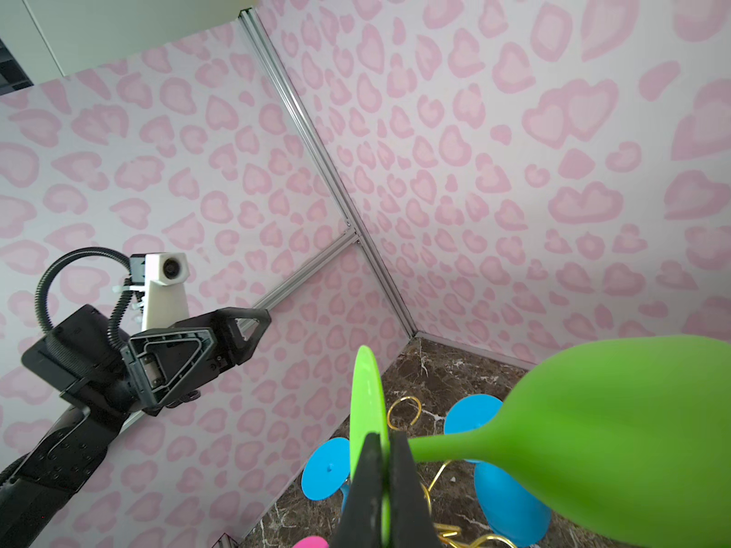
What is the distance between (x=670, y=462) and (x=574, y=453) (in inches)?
1.10

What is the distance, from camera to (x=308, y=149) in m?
0.86

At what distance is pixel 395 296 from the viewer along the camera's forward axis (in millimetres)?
1021

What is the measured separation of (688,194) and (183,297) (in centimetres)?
61.8

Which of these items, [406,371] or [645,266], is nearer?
[645,266]

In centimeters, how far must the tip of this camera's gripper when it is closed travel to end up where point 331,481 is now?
33.9

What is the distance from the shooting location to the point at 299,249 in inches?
34.03

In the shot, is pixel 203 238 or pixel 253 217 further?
pixel 253 217

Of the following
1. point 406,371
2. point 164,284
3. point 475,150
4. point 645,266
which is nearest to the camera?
point 164,284

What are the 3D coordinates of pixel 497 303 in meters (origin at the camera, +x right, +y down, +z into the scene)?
(0.316, 0.067, 0.715)

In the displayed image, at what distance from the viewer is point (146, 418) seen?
697mm

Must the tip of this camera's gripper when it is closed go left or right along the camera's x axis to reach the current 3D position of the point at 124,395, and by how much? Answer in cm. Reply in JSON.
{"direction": "left", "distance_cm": 26.7}

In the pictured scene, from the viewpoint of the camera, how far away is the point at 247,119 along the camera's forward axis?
0.78 metres

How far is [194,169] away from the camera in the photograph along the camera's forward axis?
0.73 meters

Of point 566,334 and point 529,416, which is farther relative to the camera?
point 566,334

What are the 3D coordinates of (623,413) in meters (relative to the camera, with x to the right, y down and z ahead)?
(0.094, 0.048, 0.106)

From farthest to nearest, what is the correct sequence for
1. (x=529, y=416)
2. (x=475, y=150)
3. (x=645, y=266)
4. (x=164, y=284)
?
(x=475, y=150), (x=645, y=266), (x=164, y=284), (x=529, y=416)

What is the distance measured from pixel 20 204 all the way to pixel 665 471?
0.89 metres

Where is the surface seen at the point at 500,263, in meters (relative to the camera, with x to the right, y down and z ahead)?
(0.290, -0.020, 0.643)

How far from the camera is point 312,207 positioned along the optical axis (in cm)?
87.8

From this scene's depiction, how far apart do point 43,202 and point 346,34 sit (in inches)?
25.26

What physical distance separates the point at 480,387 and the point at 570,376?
0.69m

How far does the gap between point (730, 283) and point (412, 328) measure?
2.543ft

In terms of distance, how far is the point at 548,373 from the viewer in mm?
125

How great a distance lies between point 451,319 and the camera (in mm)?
886

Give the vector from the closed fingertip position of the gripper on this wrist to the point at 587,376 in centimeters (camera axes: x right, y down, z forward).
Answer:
(8.4, -1.3, 2.3)

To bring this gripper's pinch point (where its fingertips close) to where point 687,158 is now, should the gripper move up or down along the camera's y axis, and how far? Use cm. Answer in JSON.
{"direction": "up", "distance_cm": 18.0}
